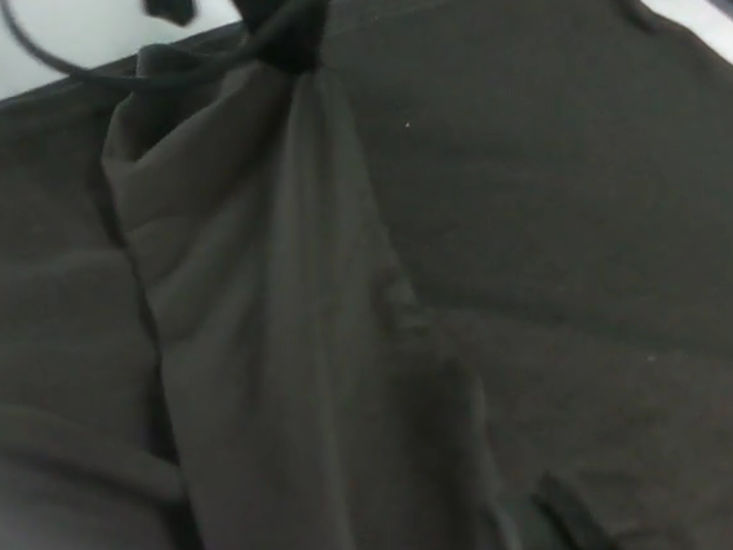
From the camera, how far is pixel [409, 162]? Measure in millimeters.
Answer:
Approx. 545 mm.
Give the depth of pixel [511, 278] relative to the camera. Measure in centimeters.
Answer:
Approx. 50.8 cm.
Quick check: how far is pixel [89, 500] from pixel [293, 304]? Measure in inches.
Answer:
Approx. 4.7 in.
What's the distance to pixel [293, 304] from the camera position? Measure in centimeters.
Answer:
Approx. 47.6 cm.
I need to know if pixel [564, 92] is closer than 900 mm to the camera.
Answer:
Yes.
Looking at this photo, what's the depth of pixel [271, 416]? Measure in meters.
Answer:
Approx. 0.439 m.
